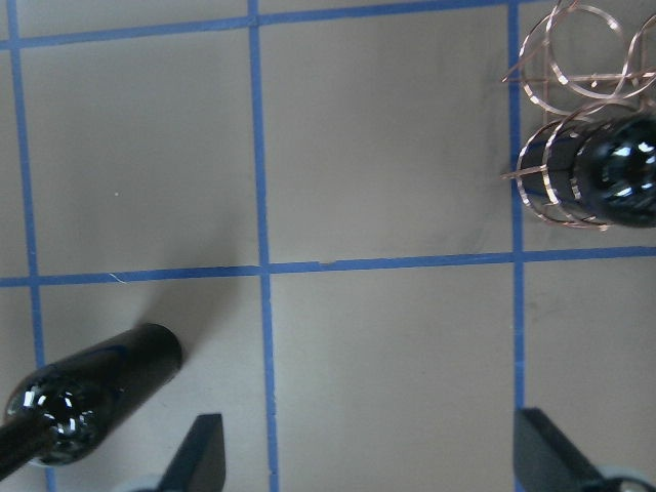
Prompt: Can you measure the spot at pixel 634,101 to the spot at pixel 106,405 in cm? No need to be exact.
Response: Approx. 51 centimeters

Prompt: From where this photo was taken, how far away is the spot at pixel 328,40 in cm? No need to be exact.
Response: Approx. 45 centimeters

Prompt: What's nearer the camera in this picture, the spot at pixel 394,272 or the spot at pixel 106,405?
Response: The spot at pixel 106,405

Prompt: Does the spot at pixel 582,295 lie beyond 30 centimeters of the camera? Yes or no?
Response: Yes

Prompt: For this image, determine the depth of the spot at pixel 261,21. [cm] No need to be exact.
Response: Approx. 45 centimeters

